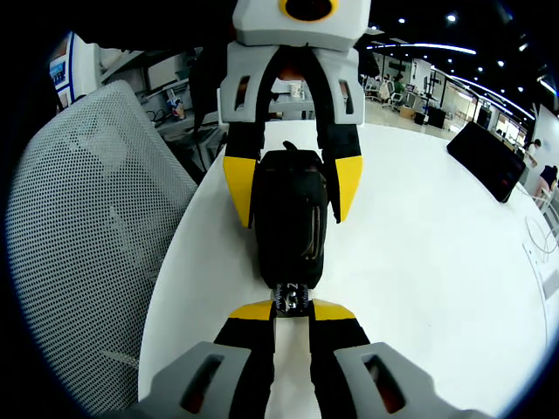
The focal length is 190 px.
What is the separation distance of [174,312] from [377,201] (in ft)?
0.792

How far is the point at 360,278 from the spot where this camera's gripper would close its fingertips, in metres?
0.059

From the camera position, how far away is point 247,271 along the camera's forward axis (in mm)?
149

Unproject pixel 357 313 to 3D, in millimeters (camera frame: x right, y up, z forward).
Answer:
(53, -74, 117)

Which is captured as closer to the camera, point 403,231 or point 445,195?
point 403,231

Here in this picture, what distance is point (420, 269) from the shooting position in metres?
0.136

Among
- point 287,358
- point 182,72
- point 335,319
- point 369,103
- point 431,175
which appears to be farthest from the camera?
point 369,103

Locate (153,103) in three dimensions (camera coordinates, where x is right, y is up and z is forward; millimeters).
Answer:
(-926, 774, 863)

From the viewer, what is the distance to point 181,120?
2.980 feet

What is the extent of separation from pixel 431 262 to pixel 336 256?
0.338 feet

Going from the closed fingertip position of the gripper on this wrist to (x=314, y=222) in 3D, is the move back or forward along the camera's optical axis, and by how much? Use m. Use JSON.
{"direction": "back", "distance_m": 0.026}

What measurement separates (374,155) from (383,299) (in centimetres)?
25.1

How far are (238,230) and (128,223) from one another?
125mm

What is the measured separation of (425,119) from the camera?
2.816 meters

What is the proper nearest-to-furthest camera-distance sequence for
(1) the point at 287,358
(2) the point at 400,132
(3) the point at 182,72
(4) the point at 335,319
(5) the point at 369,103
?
(4) the point at 335,319 < (1) the point at 287,358 < (2) the point at 400,132 < (3) the point at 182,72 < (5) the point at 369,103

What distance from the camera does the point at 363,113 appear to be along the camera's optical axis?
10.5 cm

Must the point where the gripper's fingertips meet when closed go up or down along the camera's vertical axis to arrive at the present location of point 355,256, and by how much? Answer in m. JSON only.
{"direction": "up", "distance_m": 0.025}

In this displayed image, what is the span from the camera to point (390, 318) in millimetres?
110

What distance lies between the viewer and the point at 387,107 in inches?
138.26

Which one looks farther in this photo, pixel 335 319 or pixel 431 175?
pixel 431 175

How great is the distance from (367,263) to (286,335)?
0.091m

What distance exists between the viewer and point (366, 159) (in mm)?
278

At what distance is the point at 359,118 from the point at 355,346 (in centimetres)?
12.9

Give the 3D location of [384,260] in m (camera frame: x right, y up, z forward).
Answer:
(0.089, -0.042, 0.148)

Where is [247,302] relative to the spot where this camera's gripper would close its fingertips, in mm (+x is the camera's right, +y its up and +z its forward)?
(-34, -5, 3)

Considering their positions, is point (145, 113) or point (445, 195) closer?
point (145, 113)

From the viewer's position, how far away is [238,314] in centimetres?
8.3
